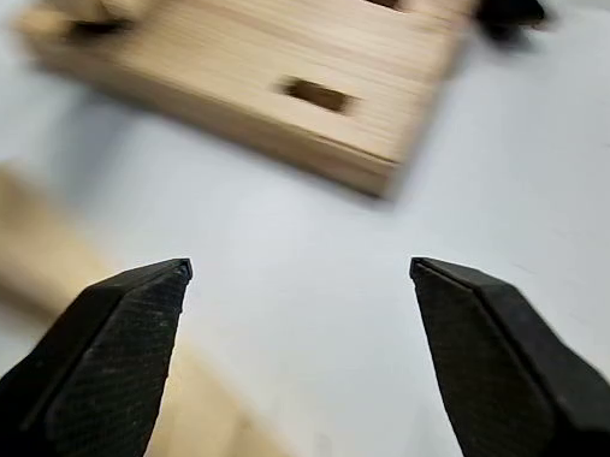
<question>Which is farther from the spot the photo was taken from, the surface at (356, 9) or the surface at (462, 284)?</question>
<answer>the surface at (356, 9)</answer>
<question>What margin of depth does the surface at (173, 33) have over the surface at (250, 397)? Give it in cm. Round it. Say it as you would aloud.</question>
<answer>seven centimetres</answer>
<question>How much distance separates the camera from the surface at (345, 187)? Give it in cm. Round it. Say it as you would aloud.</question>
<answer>twenty centimetres</answer>
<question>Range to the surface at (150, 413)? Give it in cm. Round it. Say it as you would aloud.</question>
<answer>seven centimetres</answer>
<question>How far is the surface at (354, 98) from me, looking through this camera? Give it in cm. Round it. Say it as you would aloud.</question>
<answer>twenty centimetres</answer>
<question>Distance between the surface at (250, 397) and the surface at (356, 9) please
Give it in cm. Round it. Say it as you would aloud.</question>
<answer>twenty-three centimetres</answer>
